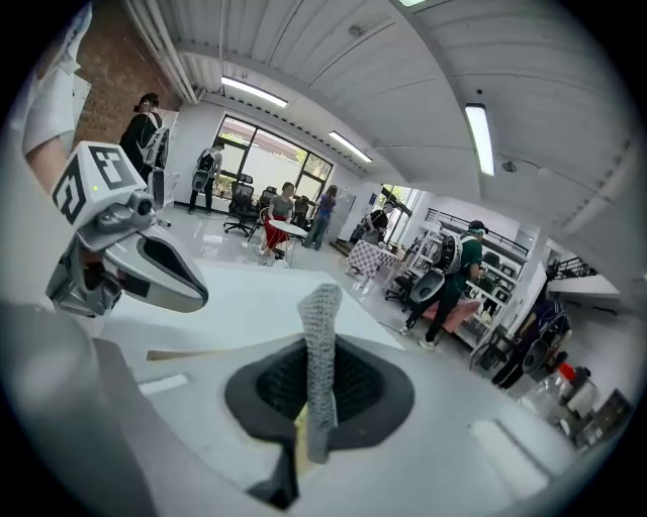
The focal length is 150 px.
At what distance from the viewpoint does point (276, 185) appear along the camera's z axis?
14.115 feet

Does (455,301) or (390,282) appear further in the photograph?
(390,282)

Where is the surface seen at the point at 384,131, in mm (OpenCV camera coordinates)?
(1162, -2419, 2335)

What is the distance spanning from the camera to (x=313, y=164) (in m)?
4.504

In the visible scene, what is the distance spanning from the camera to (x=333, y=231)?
536.0 centimetres

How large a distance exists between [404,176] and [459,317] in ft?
11.946

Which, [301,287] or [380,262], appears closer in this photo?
[301,287]

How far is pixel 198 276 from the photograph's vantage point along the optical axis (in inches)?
5.79

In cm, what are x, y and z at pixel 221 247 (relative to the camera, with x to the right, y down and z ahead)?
(-166.4, -14.7, 220.4)

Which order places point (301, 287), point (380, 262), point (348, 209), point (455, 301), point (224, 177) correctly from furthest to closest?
point (348, 209) > point (224, 177) > point (380, 262) > point (455, 301) > point (301, 287)

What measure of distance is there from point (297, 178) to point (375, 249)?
11.337 feet

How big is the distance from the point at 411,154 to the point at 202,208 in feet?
17.004

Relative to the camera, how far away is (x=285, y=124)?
3.299m

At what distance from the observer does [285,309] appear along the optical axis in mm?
357

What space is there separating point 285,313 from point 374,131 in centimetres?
358.6

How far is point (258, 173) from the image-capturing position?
3893 mm

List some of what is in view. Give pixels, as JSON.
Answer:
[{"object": "cloth", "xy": [321, 353]}]

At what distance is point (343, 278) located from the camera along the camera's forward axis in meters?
3.113
